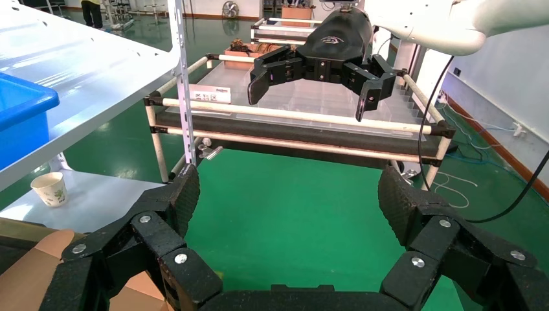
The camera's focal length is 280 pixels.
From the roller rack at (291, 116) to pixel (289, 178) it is 0.38 m.
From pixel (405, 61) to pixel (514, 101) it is 1.77 m.
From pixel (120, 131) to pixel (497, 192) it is 3.32 m.
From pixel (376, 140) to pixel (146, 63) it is 0.82 m.
